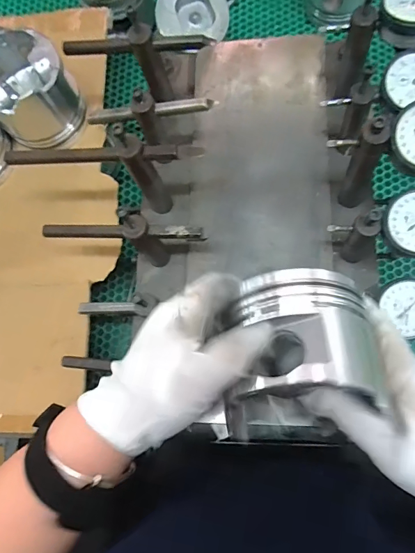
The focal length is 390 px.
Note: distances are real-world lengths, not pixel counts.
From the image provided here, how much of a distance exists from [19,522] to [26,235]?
1.087 ft

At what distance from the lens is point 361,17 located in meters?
0.353

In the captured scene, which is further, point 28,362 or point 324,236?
point 28,362

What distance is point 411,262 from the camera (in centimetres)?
50.7

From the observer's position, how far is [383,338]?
0.842 ft

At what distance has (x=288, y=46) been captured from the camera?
0.465 meters

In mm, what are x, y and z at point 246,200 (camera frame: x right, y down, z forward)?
(42, -80, 421)

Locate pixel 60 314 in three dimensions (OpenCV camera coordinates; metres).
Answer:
(-0.162, 0.043, 0.440)

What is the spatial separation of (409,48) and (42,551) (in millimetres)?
469

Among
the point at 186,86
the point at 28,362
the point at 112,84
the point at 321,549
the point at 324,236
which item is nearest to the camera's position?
the point at 321,549

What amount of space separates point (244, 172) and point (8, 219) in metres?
0.286

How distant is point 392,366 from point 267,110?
1.055 feet

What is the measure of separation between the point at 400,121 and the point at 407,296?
14.3cm

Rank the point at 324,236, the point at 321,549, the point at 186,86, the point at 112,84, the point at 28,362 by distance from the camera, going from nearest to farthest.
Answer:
the point at 321,549
the point at 324,236
the point at 28,362
the point at 186,86
the point at 112,84

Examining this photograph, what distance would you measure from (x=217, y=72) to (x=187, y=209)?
170 millimetres

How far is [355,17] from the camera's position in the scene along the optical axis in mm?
354

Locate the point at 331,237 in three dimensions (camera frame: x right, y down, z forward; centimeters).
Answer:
(12.5, -3.8, 39.3)

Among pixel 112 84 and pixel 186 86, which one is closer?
pixel 186 86

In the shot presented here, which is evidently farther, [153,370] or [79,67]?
[79,67]

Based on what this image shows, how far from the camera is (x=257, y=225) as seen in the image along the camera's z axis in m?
0.403

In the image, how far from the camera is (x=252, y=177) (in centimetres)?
43.1

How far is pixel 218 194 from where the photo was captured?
43.1cm

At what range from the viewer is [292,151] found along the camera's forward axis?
16.91 inches
